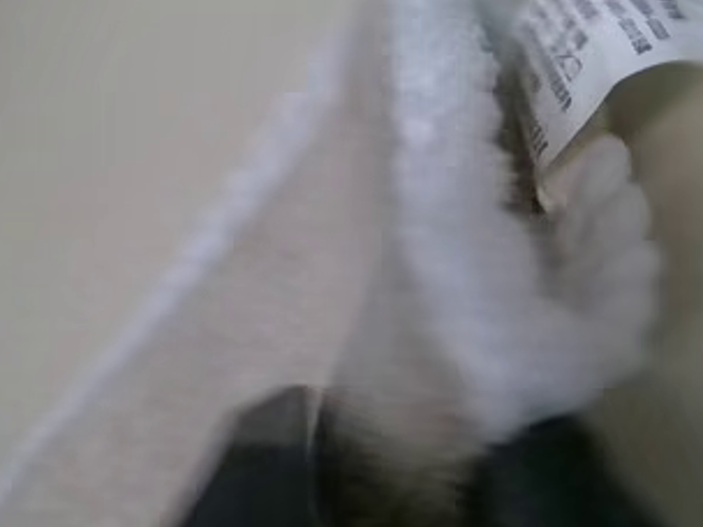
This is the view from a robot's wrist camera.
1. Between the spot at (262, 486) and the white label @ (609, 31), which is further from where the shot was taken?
The white label @ (609, 31).
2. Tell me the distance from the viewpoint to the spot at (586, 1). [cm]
10.3 centimeters.
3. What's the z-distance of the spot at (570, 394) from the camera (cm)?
7.9 centimeters.
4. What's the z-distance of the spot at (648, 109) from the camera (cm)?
9.9 centimeters.
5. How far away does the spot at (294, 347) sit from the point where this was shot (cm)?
13.2 centimeters.
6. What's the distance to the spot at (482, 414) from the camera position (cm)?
7.3 centimeters.
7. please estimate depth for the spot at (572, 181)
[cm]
9.9 centimeters.
